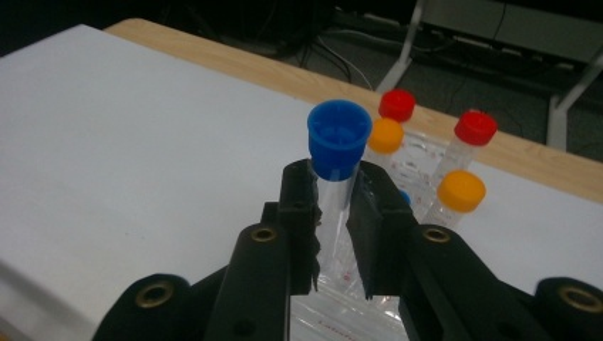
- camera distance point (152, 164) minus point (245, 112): -6.0 cm.
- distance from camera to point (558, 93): 155.6 cm.
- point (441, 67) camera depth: 167.6 cm.
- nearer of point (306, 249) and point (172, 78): Point (306, 249).
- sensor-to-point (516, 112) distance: 143.8 cm.
